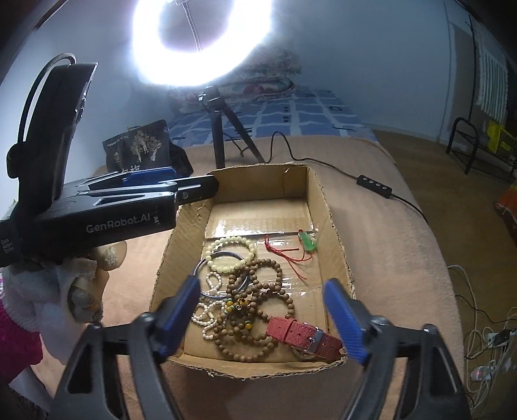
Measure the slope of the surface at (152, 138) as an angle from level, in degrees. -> 82°.
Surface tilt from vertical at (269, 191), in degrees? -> 8°.
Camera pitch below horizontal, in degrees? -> 41°.
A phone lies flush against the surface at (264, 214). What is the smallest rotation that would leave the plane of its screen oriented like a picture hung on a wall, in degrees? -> 88°.
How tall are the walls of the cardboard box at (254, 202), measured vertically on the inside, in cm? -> 6 centimetres.
